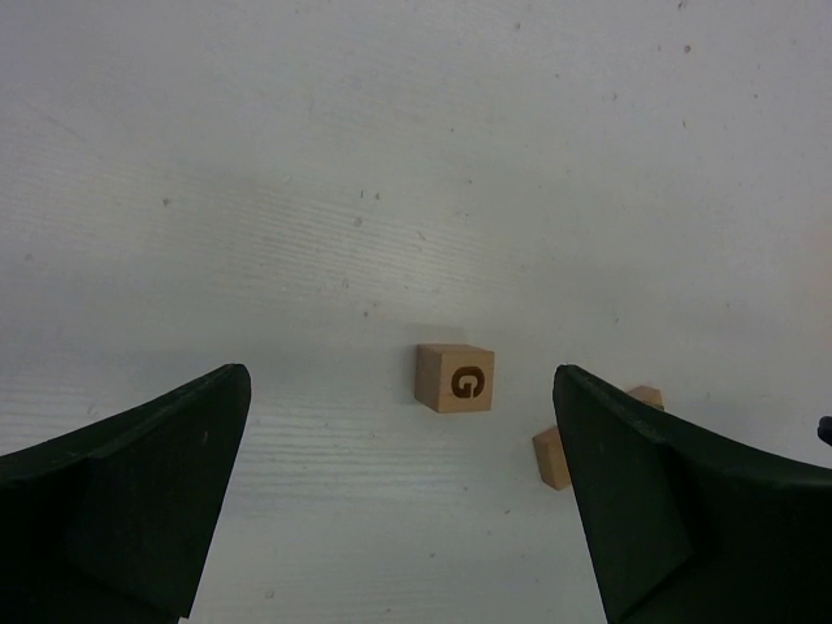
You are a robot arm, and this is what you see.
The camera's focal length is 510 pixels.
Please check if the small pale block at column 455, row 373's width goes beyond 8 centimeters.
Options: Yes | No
No
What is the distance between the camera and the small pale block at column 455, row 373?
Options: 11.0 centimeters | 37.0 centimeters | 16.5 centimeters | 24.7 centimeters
24.7 centimeters
